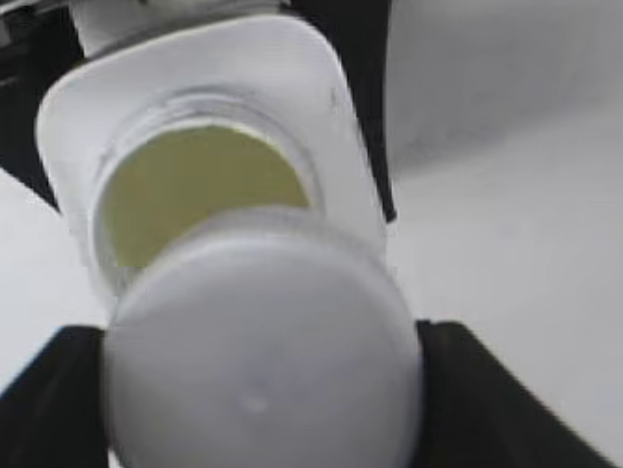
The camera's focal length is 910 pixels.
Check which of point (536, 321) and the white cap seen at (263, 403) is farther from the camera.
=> point (536, 321)
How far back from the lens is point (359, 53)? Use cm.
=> 17.8
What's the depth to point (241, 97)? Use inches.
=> 6.0
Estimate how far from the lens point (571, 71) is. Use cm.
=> 25.1
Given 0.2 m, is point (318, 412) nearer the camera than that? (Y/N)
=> Y
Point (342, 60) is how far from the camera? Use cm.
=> 17.7
